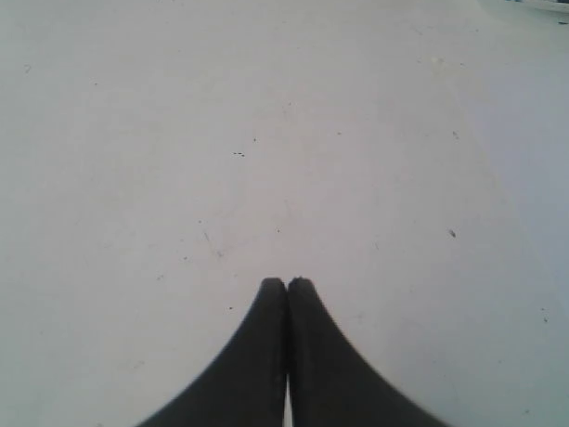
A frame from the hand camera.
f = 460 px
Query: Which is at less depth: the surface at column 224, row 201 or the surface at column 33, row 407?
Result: the surface at column 33, row 407
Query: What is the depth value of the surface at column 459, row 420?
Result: 19.1 cm
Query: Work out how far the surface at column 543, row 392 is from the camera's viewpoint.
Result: 19.2 cm
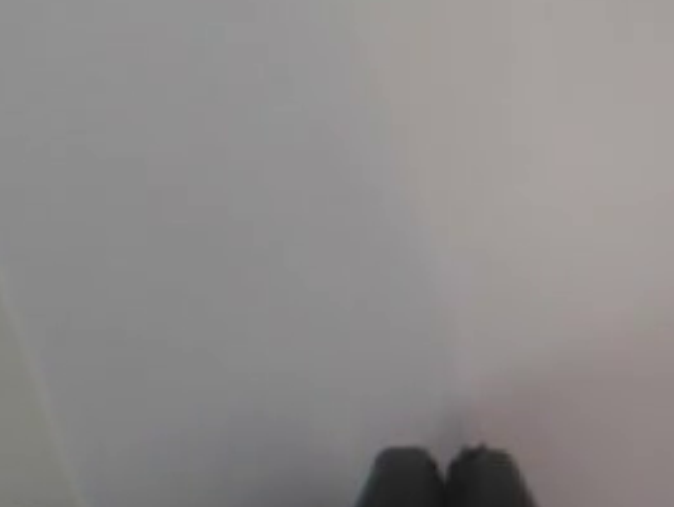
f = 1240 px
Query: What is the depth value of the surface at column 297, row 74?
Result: 12.9 cm
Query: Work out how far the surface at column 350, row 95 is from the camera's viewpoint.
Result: 13.2 cm
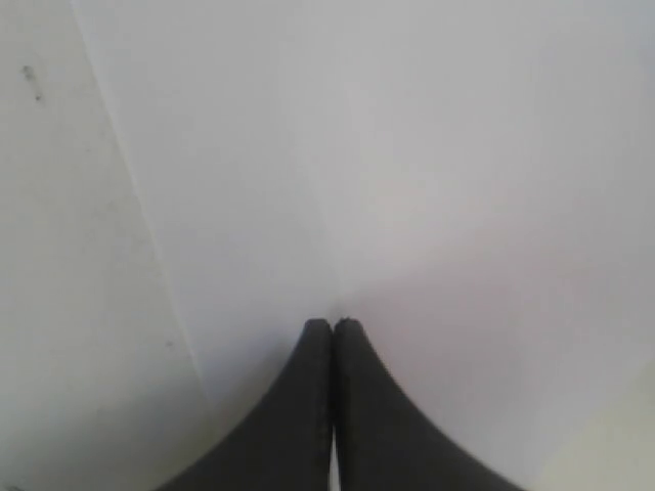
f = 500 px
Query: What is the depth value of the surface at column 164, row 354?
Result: 11.1 cm
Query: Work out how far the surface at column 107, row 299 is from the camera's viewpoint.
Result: 10.6 cm
